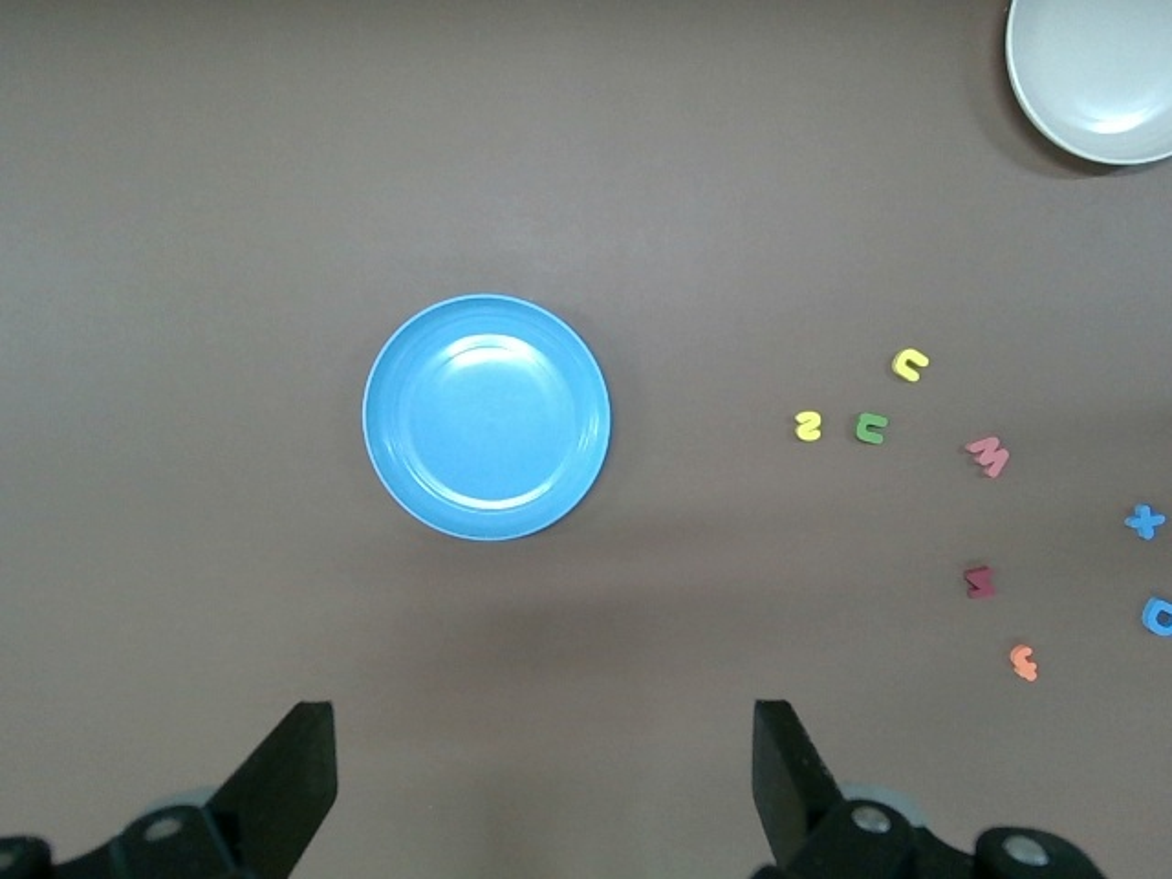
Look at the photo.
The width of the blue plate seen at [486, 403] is 19.7 centimeters.
